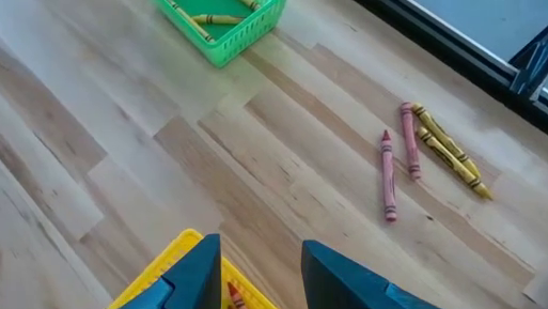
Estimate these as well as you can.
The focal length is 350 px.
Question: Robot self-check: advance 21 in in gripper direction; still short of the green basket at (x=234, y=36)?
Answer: no

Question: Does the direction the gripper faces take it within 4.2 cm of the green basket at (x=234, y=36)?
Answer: no

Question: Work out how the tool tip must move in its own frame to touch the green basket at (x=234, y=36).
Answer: left by 1.4 cm, up by 7.9 cm, forward by 27.4 cm

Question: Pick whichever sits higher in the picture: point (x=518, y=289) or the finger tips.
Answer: the finger tips

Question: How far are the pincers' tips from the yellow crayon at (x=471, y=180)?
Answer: 30.1 cm

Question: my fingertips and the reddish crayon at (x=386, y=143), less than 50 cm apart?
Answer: yes

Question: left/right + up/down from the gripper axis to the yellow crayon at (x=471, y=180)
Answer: right by 20.9 cm, down by 4.7 cm

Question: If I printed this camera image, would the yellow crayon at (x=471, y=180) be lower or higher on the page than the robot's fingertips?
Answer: higher

